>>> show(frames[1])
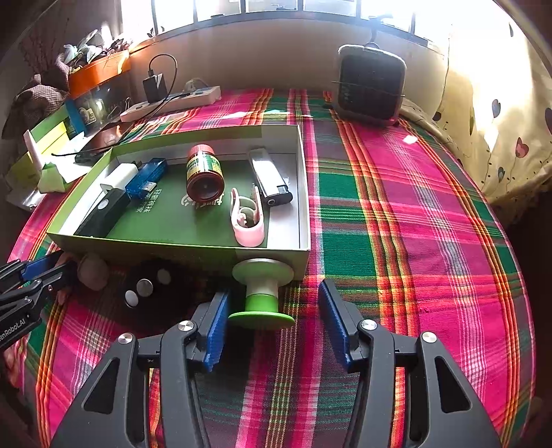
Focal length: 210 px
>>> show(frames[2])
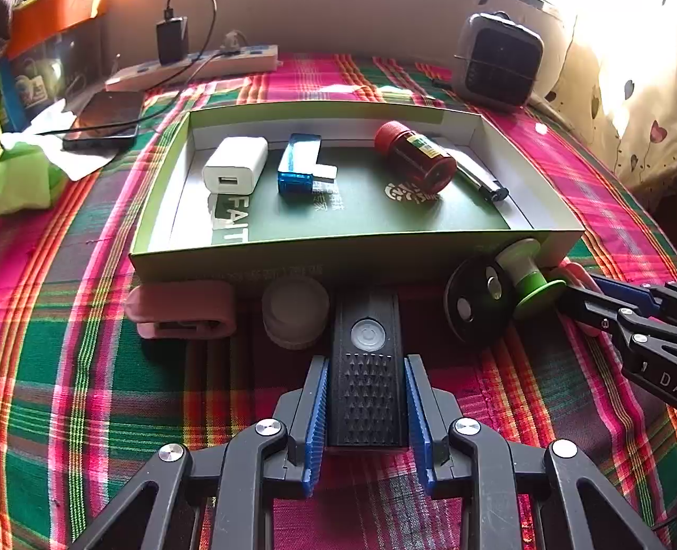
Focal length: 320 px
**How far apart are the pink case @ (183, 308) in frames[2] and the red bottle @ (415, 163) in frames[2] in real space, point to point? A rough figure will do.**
Looks like 16 cm.

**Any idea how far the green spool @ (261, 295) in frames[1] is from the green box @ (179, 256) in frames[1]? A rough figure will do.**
Around 5 cm, point to point.

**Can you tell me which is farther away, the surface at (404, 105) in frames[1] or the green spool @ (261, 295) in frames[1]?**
The surface at (404, 105) in frames[1] is deeper.

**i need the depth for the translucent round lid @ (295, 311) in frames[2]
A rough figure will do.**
13 cm.

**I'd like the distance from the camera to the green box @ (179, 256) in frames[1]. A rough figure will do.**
That's 11 cm.

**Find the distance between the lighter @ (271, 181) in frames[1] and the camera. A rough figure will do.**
Somewhere near 17 cm.

